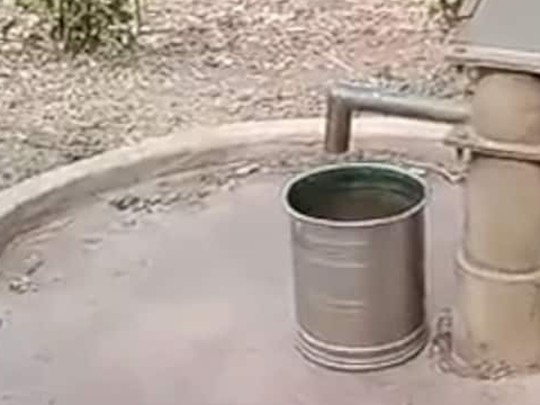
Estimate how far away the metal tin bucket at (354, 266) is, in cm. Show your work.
Opposite edges: (354, 162), (354, 371)
Actual size: about 36.9 cm
Size in the image = 371 - 162 = 209 px
Focal length: about 1690 px
Distance from the camera = focal length * actual size / size in the image = 1690 * 36.9 / 209 = 298.4 cm
